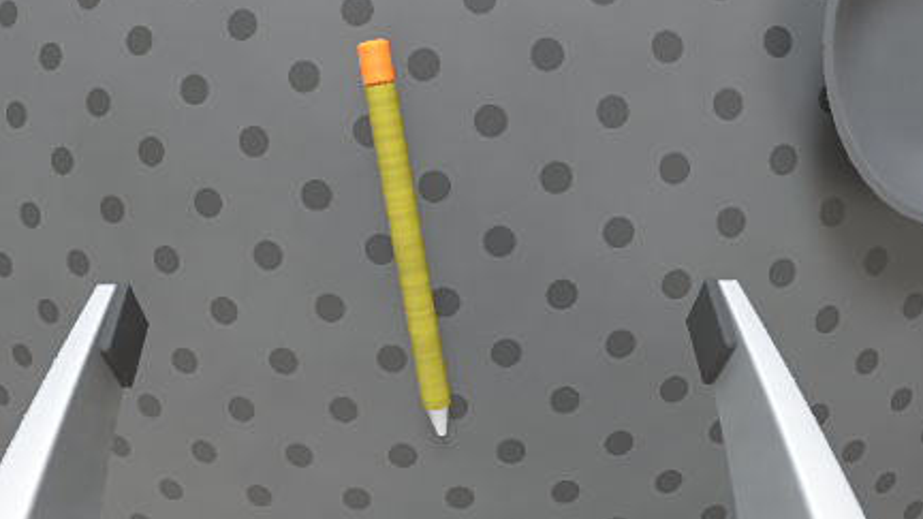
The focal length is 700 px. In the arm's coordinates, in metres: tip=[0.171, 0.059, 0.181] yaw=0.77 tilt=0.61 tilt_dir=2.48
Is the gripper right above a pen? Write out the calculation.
Pen: pixel (404, 229)
Going straight down, the gripper lands at: (448, 208)
Error right in the picture ≈ -0.012 m
Error up in the picture ≈ -0.005 m
Picture right, in the arm's axes = (cos(yaw), sin(yaw)) = (cos(0.77), sin(0.77)) = (0.718, 0.696)
Picture up, in the arm's axes = (-sin(yaw), cos(yaw)) = (-0.696, 0.718)
Move = error right × picture right + error up × picture up = -0.012 × (0.718, 0.696) + (-0.005) × (-0.696, 0.718) = (-0.005, -0.012) m
Target = tip + move = (0.171, 0.059) + (-0.005, -0.012) = (0.166, 0.047) m
Distance to move = √((-0.005)² + (-0.012)²) = 0.013 m
Lined up (within 0.02 m)? 0.013 < 0.02, so yes
